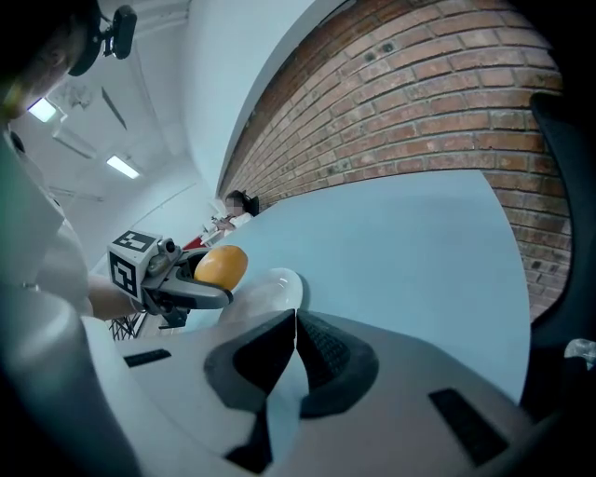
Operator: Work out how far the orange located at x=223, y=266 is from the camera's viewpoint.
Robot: 0.173 meters
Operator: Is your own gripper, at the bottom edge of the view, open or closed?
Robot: Your gripper looks closed, with its two fingertips meeting or nearly meeting.
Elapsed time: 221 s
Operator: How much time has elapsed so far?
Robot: 221 seconds have elapsed.
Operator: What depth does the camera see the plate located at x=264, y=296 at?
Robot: 0.215 meters
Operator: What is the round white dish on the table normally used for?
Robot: Holding or serving food
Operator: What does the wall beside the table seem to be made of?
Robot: Reddish-brown bricks
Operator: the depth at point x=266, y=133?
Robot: 0.827 meters
